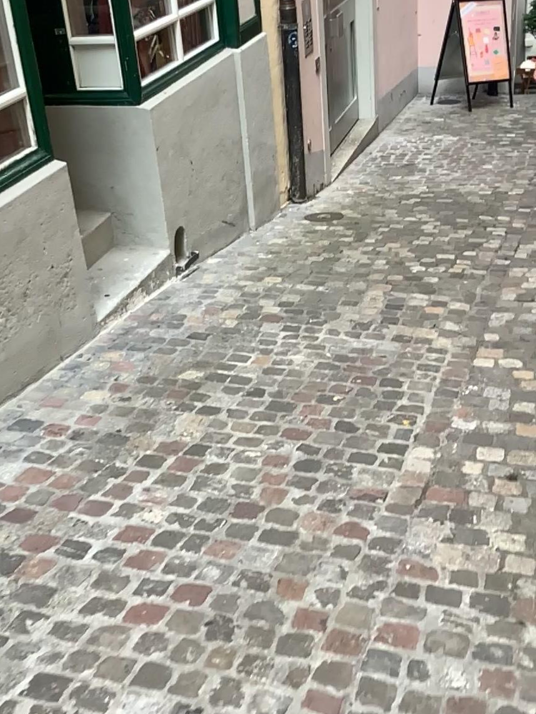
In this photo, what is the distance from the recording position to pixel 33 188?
3.78 m

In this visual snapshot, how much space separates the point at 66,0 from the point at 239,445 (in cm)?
248

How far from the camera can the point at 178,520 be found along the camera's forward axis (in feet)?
9.34

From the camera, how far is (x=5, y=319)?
3590 mm

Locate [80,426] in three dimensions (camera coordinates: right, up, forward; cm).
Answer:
(-65, -24, 343)

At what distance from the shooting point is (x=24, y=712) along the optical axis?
2108 millimetres

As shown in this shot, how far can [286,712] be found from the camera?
2111 millimetres

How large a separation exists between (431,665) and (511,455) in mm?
1098

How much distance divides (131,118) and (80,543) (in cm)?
265

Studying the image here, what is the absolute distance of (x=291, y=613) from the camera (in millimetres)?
2433

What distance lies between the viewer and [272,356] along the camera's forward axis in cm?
400

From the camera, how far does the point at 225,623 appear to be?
2403 millimetres

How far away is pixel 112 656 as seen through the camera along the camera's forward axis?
90.1 inches

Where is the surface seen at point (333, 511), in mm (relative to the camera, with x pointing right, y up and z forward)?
(189, -448, 2885)

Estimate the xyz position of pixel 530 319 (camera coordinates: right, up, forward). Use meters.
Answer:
(1.13, 0.16, 4.32)

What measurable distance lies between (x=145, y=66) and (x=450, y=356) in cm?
217
